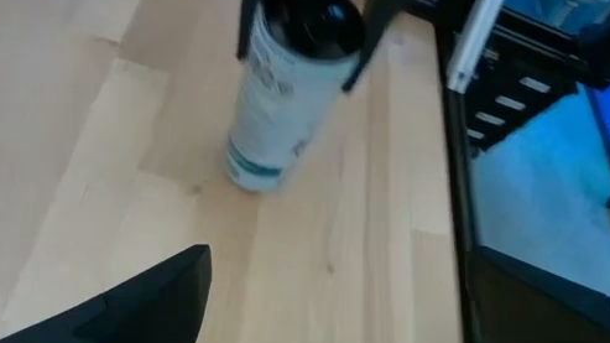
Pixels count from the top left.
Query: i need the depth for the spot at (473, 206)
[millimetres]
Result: 397
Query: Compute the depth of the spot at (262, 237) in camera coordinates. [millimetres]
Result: 309
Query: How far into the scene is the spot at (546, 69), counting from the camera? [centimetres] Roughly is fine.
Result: 56
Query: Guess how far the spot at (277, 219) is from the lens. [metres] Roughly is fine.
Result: 0.32
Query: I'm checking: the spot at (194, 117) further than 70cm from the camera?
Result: No
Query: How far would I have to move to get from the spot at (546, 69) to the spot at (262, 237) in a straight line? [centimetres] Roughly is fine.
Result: 49
